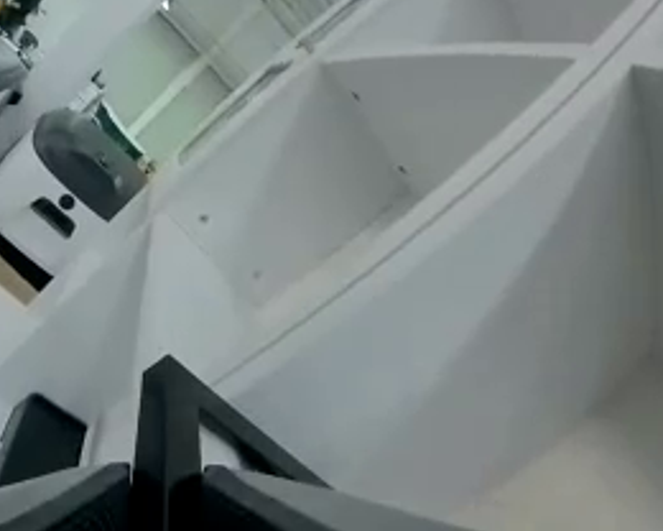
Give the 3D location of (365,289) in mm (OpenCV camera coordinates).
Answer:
(14, 10, 168)

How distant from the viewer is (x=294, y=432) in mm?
188

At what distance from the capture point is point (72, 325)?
525mm

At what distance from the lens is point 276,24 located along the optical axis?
293.7 cm

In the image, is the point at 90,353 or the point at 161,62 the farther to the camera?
the point at 161,62

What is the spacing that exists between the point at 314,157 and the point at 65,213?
35.52 inches

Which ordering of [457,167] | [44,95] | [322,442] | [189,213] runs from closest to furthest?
[322,442]
[457,167]
[189,213]
[44,95]

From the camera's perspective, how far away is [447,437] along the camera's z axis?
0.236 meters

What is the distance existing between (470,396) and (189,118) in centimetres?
625.6

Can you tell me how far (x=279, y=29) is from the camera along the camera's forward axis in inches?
118.09

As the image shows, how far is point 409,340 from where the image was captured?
18.6 cm

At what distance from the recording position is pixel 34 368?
0.530 m

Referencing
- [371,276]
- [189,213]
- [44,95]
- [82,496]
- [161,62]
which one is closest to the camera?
[82,496]

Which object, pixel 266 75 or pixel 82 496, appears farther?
pixel 266 75

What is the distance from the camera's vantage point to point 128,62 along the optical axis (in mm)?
4867

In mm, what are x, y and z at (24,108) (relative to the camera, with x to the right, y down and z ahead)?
(-1352, -790, 1339)

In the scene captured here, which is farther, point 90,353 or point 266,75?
point 266,75

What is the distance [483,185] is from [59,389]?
728 millimetres

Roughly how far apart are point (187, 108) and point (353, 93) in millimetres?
5872

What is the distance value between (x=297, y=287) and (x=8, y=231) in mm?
1006

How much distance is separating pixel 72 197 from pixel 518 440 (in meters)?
1.213

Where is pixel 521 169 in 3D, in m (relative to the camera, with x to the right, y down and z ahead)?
(0.081, -0.039, 0.168)

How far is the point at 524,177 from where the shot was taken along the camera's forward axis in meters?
0.168
